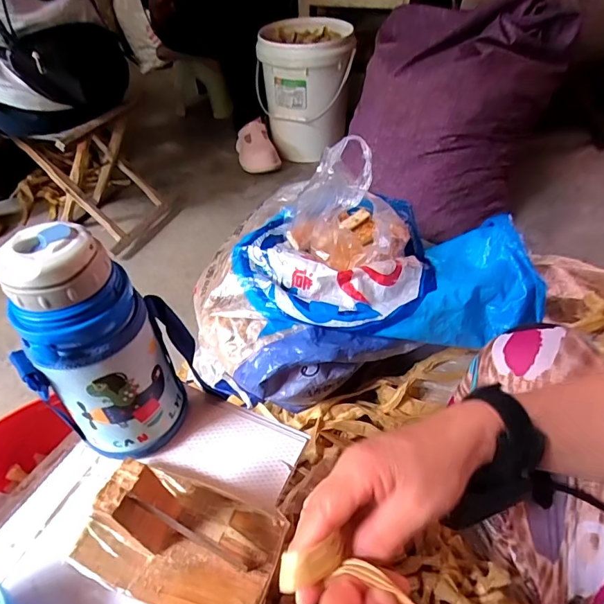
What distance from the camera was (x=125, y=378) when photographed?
0.318 meters

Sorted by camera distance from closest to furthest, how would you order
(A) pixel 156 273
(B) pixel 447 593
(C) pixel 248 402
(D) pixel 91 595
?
(D) pixel 91 595 → (B) pixel 447 593 → (C) pixel 248 402 → (A) pixel 156 273

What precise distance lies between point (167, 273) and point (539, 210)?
1.031m

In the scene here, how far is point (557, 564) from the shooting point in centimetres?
36.8

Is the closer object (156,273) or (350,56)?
(156,273)

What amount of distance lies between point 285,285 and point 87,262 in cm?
45.6

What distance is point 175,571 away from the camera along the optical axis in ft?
0.980

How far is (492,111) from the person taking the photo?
105.0 centimetres

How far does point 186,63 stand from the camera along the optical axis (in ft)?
5.354

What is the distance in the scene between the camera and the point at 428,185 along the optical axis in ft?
3.702

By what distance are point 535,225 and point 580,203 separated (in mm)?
207

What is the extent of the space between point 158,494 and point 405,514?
0.166 meters

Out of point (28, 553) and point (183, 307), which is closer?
point (28, 553)

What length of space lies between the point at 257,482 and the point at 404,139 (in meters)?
0.942

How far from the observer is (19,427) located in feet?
1.489

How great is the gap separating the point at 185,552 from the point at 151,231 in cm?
106.1

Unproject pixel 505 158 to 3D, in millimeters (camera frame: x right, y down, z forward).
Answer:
(510, -358, 1160)

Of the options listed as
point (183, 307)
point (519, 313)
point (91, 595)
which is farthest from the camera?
point (183, 307)

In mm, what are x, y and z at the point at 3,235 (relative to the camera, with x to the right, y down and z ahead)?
(-828, -184, 1229)

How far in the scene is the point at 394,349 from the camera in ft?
2.377

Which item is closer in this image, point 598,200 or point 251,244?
point 251,244

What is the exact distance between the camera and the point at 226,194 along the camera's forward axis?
1378 mm

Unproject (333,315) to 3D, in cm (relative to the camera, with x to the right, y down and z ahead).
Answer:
(4.6, 2.1, 66.6)
